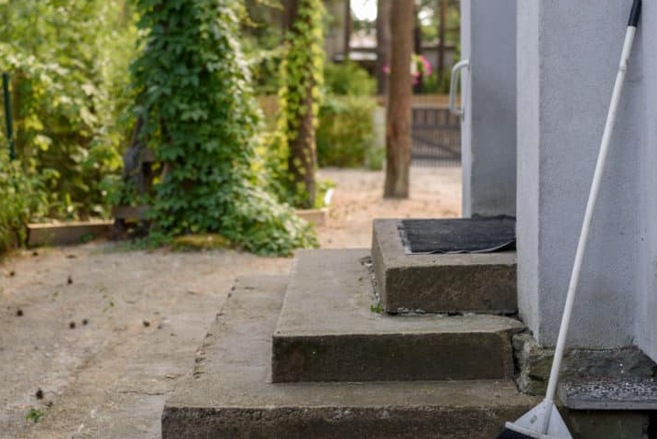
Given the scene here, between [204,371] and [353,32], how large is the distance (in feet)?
153

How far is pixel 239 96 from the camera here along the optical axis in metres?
10.1

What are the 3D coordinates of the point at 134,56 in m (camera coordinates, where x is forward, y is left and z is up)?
(11.50, 2.24, 1.88)

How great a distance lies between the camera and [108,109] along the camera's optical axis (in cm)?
1156

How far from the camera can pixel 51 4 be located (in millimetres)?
11447

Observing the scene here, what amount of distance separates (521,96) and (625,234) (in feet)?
2.37

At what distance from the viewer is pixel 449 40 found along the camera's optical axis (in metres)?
51.4

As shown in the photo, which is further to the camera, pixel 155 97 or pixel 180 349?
pixel 155 97

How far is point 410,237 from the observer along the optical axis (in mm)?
5061

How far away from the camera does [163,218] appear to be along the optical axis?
10088 millimetres

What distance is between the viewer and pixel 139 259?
942 centimetres

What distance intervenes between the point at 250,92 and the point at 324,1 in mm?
26236

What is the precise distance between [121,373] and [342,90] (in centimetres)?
2252

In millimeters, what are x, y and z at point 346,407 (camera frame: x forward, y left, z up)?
(3628, -65, -671)

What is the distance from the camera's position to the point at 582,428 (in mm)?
3567

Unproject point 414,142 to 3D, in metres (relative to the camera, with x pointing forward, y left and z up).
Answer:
(24.80, -2.12, 1.89)

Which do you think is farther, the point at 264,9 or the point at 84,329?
the point at 264,9

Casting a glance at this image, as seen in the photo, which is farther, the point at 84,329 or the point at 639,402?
the point at 84,329

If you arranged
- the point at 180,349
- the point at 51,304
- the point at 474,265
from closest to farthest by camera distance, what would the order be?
the point at 474,265
the point at 180,349
the point at 51,304

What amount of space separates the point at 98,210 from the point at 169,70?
2.34 metres

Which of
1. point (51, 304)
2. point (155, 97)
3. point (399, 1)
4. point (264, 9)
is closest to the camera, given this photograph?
point (51, 304)

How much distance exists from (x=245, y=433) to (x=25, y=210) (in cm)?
667

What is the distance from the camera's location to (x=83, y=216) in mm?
11402
